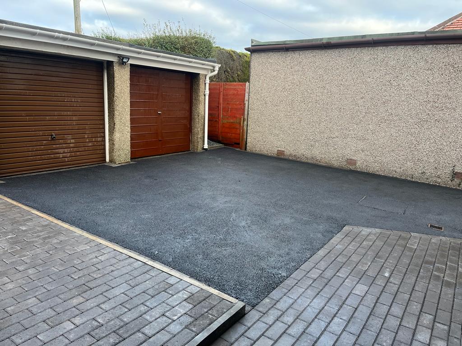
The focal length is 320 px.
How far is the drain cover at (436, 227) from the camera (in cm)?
524.0
